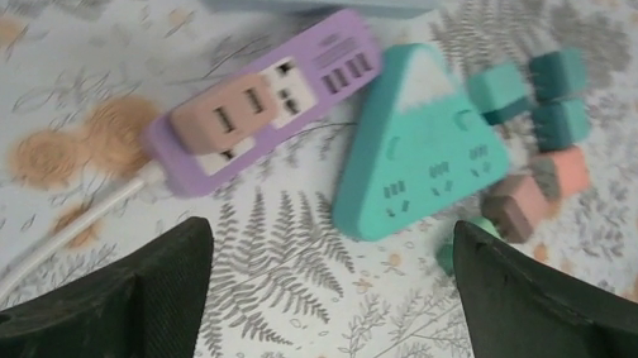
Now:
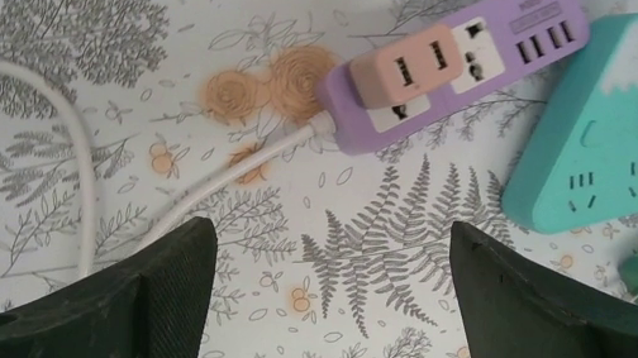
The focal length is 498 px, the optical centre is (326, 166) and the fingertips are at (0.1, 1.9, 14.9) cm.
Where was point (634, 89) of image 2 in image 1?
[423, 106]
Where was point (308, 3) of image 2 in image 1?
[119, 54]
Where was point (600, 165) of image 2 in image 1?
[407, 173]
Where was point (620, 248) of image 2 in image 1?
[435, 239]
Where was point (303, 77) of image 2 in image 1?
[124, 129]
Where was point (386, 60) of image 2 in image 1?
[206, 111]
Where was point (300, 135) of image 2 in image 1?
[130, 188]
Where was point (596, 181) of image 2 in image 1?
[406, 188]
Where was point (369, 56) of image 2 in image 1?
[188, 106]
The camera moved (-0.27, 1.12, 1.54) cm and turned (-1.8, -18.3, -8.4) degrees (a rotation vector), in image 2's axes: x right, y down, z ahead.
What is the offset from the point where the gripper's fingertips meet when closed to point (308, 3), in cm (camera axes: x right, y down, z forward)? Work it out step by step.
Match in image 1: (119, 54)
Lens distortion: small
With the camera's turn undone = (119, 54) rotated by (1.8, 18.3, 8.4) degrees = (305, 30)
Parallax in y = 30 − 3 = 27 px
Pixels from centre = 30 − 166 = -136 px
Depth = (focal length × move down − pixels from centre × move ahead) / parallax = (498 × 1.12 − (-136) × 1.54) / 27 = (557.76 − (-209.44)) / 27 = 767.2 / 27 = 28.4 cm
Right of the camera = (x − centre x) × depth / focal length = (308 − 326) × 28.4 / 498 = -1.0 cm
Down from the camera = (y − centre y) × depth / focal length = (3 − 166) × 28.4 / 498 = -9.3 cm
From the fingertips = (right, down, depth) − fingertips = (-1.0, -9.3, 28.4) − (0.1, 1.9, 14.9) = (-1.1, -11.2, 13.5) cm
Between the fingers? no
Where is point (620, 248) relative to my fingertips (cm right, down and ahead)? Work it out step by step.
Match in image 1: (435, 239)
Lens distortion: small, but the parallax is too slight for a reliable depth
Depth by eye ≈ 32.6 cm
Right of the camera ≈ 19.5 cm
Down from the camera ≈ 5.4 cm
From the fingertips = (right, down, depth) − fingertips = (19.5, 5.4, 32.6) − (0.1, 1.9, 14.9) = (19.4, 3.5, 17.7) cm
Between the fingers? no
